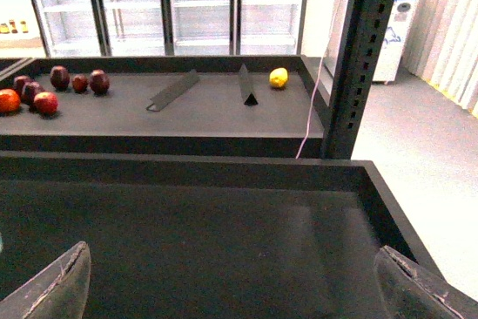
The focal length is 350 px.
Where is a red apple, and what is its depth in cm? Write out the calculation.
Pixel: (45, 101)
Edges: (46, 91), (46, 115)
Apparent size = 115 - 91 = 24 px
Physical size ≈ 8.4 cm
Distance = focal length × physical size / apparent size = 350 × 8.4 / 24 = 122.5 cm
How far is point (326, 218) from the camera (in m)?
0.718
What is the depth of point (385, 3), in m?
0.595
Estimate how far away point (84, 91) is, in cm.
134.9
